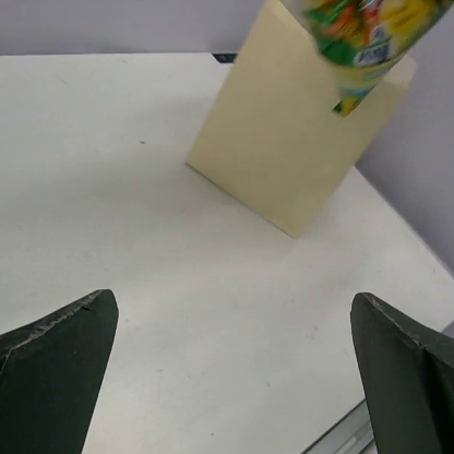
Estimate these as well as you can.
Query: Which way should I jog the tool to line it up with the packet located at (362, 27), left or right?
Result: Right.
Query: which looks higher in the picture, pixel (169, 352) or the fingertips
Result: The fingertips.
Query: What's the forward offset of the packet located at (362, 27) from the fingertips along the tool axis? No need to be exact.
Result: 24 centimetres.
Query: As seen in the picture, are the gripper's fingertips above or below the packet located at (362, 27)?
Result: Below.
